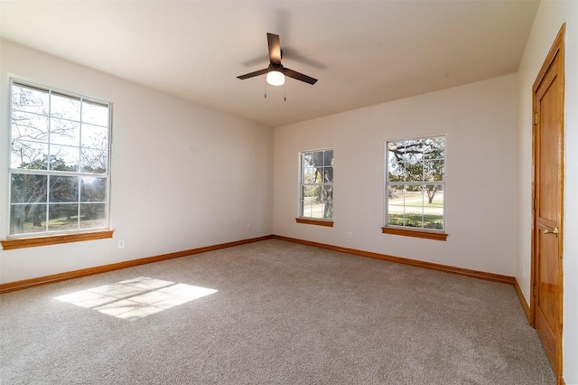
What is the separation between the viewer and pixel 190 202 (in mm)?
4730

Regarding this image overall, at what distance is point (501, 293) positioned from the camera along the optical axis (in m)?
3.04

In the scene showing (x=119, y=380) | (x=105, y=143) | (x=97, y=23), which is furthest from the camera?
(x=105, y=143)

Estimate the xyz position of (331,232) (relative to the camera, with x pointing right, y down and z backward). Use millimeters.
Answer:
(882, 827, -5285)

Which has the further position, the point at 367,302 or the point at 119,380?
the point at 367,302

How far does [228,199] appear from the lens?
5.41 m

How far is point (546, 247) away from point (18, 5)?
4.96 metres

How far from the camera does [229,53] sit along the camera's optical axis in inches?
118

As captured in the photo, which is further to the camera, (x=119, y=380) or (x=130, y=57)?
(x=130, y=57)

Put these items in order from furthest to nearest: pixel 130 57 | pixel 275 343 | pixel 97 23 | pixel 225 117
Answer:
pixel 225 117
pixel 130 57
pixel 97 23
pixel 275 343

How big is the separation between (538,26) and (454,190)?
7.11 feet

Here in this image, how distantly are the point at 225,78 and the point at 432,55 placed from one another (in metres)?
2.65

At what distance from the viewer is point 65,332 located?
83.2 inches

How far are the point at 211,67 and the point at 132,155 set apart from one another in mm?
1861

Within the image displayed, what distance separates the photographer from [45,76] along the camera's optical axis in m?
3.15

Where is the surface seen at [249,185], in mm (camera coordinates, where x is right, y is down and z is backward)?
(-893, -154, -5844)

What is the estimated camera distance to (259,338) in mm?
2047

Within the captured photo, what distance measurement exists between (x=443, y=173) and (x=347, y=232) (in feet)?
6.45

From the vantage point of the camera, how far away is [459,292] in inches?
121

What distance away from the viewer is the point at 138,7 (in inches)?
89.8

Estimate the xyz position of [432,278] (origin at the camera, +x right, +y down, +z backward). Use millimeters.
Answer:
(1974, 1189, -3543)

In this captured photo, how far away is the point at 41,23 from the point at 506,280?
608cm

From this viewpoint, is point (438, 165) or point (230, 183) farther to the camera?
point (230, 183)
